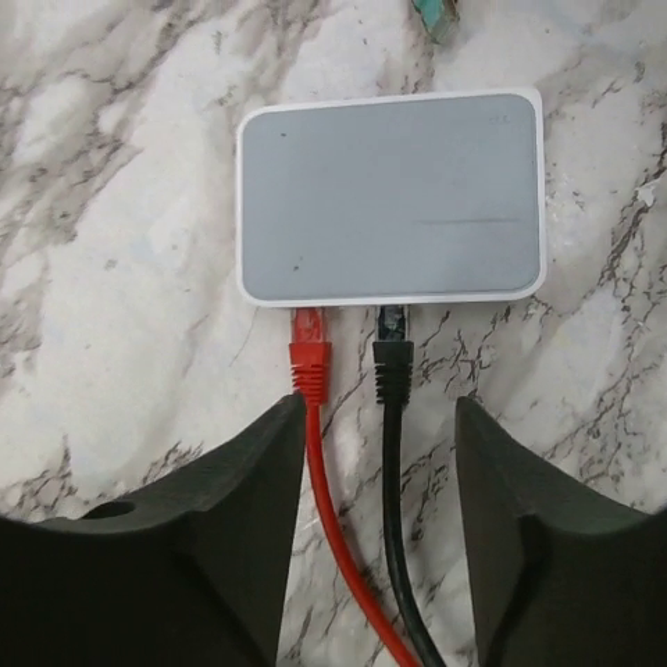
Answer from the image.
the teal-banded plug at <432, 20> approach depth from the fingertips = 0.13 m.
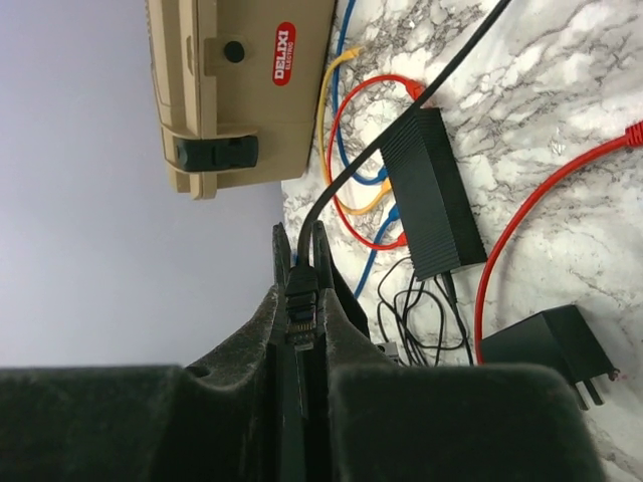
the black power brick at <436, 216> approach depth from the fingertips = 0.15 m.
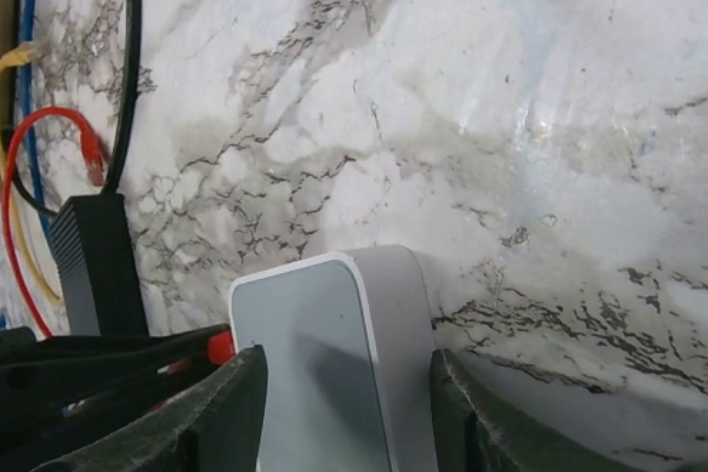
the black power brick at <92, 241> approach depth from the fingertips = 0.14 m.
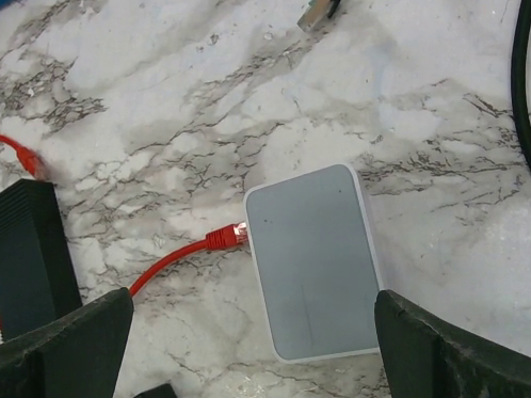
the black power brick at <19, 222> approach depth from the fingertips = 0.14 m.
